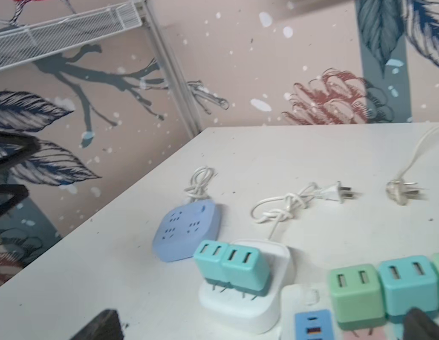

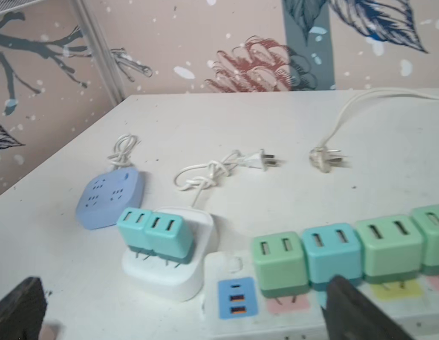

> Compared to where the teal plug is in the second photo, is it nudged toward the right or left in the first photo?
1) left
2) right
2
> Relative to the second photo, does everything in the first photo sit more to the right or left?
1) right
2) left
1
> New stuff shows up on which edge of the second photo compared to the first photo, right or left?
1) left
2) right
2
